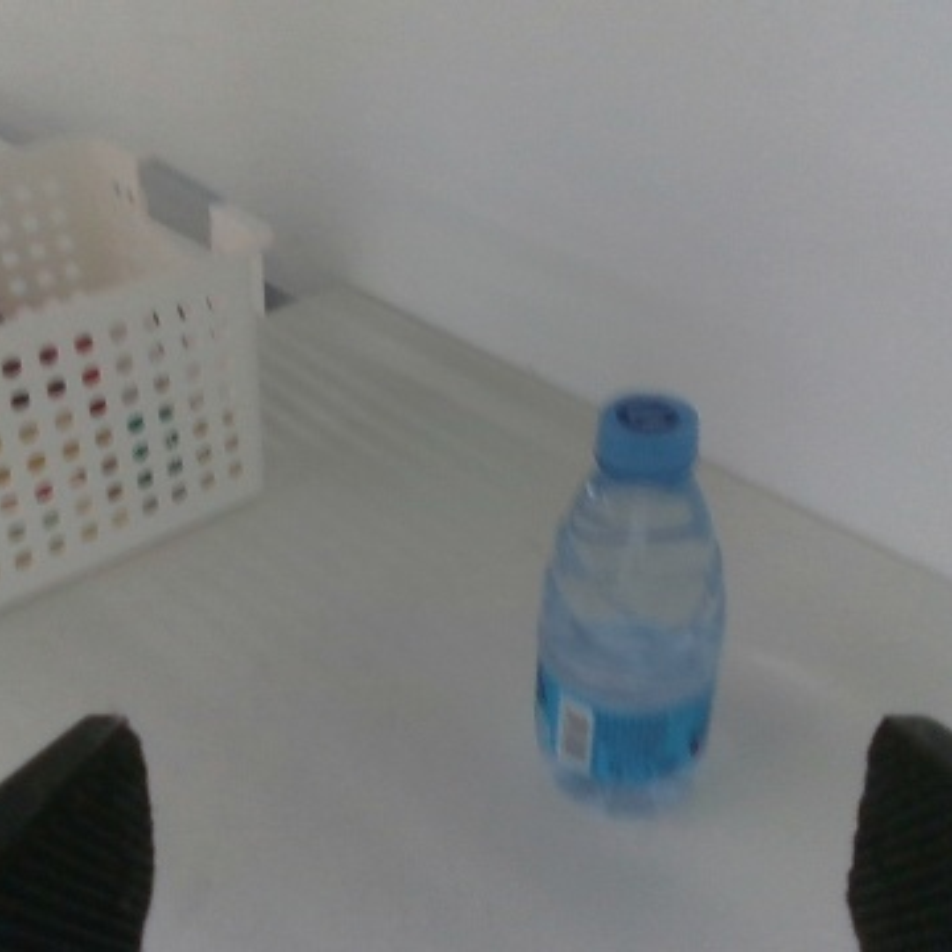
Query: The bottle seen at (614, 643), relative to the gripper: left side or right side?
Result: That's right.
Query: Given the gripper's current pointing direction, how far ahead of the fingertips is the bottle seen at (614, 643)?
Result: 9.7 in.
